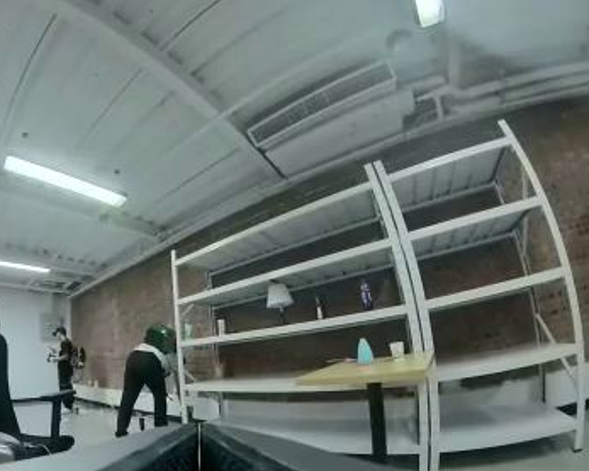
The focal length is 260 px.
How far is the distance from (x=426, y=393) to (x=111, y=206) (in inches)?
139.04

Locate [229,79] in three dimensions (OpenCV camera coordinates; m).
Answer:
(-0.414, -1.224, 1.889)

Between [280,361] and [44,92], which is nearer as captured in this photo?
[44,92]

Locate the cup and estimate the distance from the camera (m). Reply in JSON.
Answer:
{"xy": [398, 352], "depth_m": 1.264}

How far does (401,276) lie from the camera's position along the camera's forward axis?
1.581 metres

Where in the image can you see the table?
(367, 366)

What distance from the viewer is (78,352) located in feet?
9.248

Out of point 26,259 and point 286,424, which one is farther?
point 26,259

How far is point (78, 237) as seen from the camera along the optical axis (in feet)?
9.579

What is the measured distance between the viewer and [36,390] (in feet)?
8.662

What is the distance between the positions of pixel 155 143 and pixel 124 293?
8.611 feet

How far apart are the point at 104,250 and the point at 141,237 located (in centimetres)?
86.5

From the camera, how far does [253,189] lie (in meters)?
2.840

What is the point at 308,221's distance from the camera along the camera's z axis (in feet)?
7.116

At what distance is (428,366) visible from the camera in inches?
37.10

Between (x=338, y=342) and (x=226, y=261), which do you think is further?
(x=226, y=261)

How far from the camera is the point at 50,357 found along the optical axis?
2.407m

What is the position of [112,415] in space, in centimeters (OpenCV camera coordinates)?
(-243.8, 252.9, 240.2)

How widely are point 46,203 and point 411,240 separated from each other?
3.264 meters
